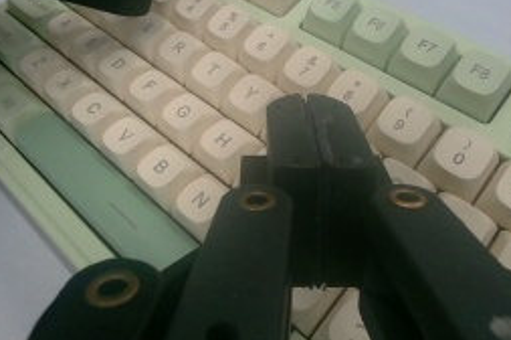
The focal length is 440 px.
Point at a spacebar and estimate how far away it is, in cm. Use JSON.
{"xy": [122, 213], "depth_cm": 13.3}
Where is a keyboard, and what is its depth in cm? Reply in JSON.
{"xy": [104, 106], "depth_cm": 15.5}
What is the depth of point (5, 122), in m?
0.159
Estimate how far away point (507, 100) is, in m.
0.139
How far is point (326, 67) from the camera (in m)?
0.147
